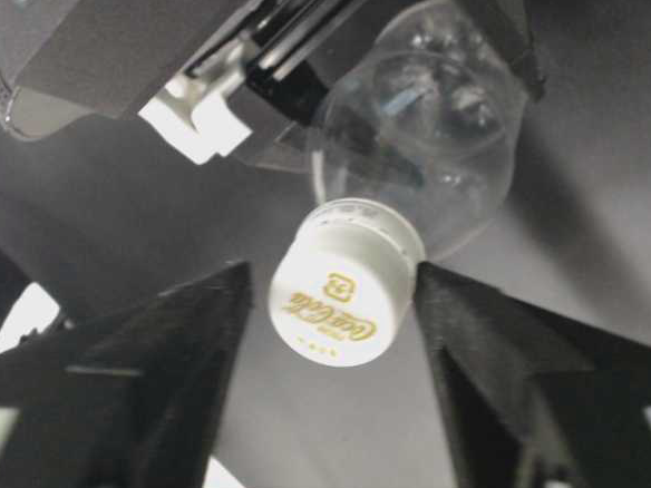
The white bottle cap @ (345, 296) and the surface at (58, 477): which one is nearer to the camera?
Answer: the surface at (58, 477)
Say how far the white bottle cap @ (345, 296) is from the surface at (58, 477). (in meters)
Answer: about 0.083 metres
Compute the depth of the surface at (566, 202) in camera coordinates. (in meters)
Answer: about 0.335 metres
How much distance separates the camera from the surface at (491, 321), in meters?
Answer: about 0.108 metres
Give an estimate of the distance between the surface at (477, 426) and the surface at (566, 202). (in meters)
Answer: about 0.236 metres
I'd like the distance from the camera to the surface at (477, 426). (in meters)
Answer: about 0.122 metres
